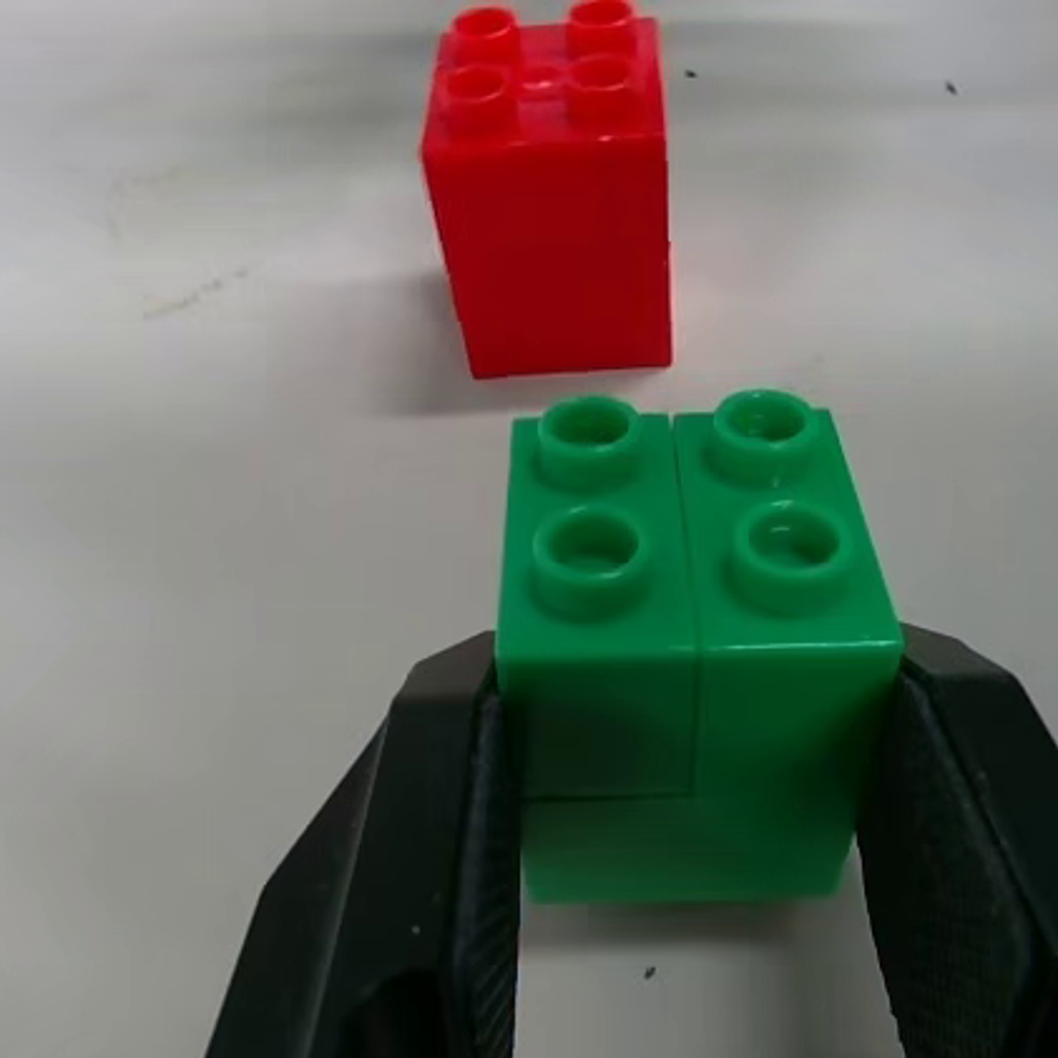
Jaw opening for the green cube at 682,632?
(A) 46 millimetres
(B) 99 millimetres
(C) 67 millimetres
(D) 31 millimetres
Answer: (D) 31 millimetres
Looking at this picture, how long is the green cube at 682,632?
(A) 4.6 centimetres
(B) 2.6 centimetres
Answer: (A) 4.6 centimetres
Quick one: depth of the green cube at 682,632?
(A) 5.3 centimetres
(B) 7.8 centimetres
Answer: (B) 7.8 centimetres
